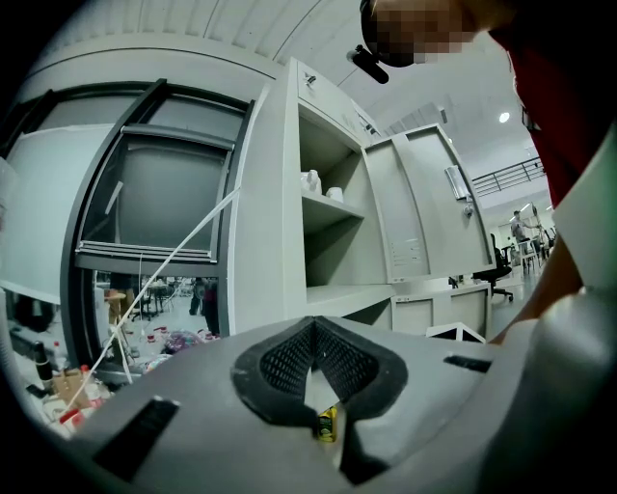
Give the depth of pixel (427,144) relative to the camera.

29.7 cm

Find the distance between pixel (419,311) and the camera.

27.7 cm

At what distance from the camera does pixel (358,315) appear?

38.8 cm

